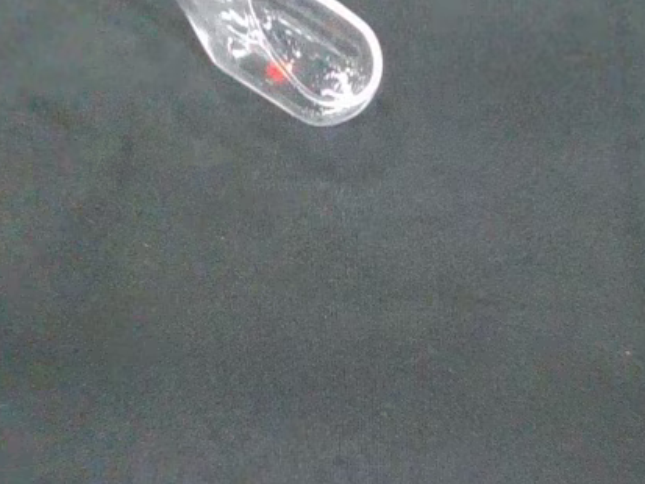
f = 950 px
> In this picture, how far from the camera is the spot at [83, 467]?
It's about 0.249 metres away.
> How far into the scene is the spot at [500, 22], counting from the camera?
It's roughly 0.329 metres from the lens.
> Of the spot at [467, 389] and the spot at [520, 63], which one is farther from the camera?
That would be the spot at [520, 63].
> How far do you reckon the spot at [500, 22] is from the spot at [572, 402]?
Just about 0.137 metres.
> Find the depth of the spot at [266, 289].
It's roughly 0.275 metres from the lens.
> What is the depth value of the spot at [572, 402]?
Somewhere near 0.265 metres.
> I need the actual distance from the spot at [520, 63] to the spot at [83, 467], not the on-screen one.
It's about 0.189 metres.
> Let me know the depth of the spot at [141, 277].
Estimated at 0.275 metres.
